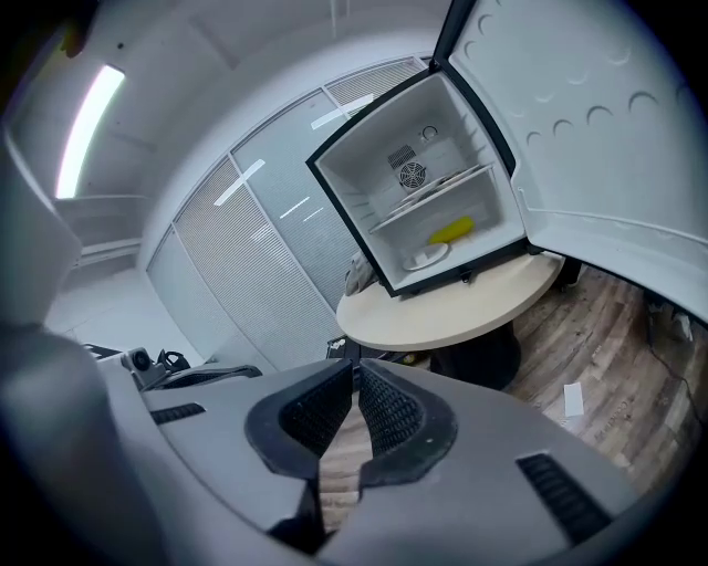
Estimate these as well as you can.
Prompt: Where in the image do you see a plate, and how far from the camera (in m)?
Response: column 426, row 258, 0.47 m

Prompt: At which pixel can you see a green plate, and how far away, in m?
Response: Not in the image.

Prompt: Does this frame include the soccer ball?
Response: No.

